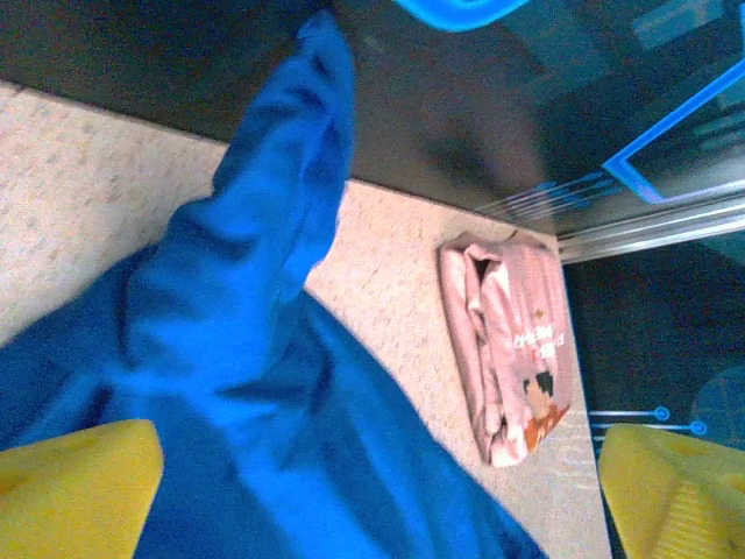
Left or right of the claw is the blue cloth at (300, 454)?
left

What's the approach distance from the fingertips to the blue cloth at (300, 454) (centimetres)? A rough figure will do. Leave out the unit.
11

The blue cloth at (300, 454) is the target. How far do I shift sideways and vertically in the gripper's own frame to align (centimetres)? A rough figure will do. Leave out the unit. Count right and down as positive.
(-4, 12)

